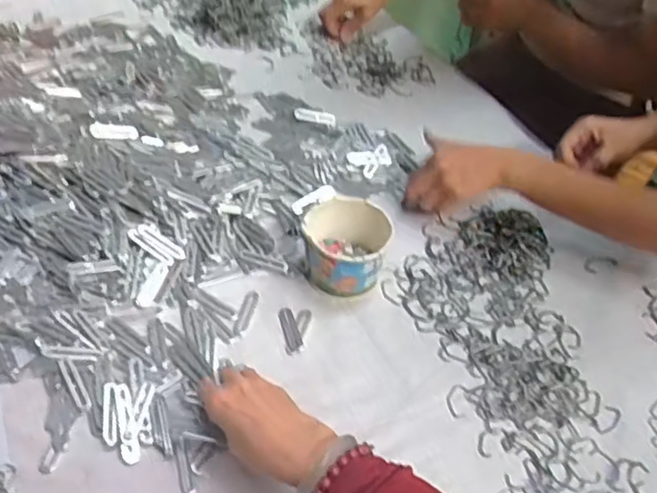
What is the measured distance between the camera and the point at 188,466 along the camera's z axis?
54.8 centimetres

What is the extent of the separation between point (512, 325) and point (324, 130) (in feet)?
1.23

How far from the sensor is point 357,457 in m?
0.45

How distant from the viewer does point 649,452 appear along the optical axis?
604 millimetres

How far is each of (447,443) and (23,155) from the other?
0.56 meters

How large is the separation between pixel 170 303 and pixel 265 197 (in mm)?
185

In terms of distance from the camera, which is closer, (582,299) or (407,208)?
(582,299)

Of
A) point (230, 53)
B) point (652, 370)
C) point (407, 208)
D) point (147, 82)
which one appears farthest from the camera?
point (230, 53)

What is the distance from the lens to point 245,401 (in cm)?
49.4

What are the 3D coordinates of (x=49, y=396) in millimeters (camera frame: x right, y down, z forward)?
(-261, 140, 580)

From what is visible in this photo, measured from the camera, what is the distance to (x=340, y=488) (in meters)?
0.43

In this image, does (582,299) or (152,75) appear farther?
(152,75)

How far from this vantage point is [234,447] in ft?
1.63

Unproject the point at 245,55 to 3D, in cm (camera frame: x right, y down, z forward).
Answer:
(-13.4, -30.3, 103.9)

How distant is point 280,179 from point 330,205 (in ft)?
0.39

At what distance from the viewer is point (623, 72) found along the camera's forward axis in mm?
1007

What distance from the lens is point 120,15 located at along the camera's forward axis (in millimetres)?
1085

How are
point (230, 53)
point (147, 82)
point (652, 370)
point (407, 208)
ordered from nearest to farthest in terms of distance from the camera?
point (652, 370) < point (407, 208) < point (147, 82) < point (230, 53)

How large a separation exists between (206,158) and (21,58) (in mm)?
379

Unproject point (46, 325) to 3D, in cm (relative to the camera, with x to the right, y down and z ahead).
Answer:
(-28.2, 7.9, 62.4)

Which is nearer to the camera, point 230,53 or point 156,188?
point 156,188

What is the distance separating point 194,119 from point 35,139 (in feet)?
0.73

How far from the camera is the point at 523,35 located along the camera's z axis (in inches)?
43.63
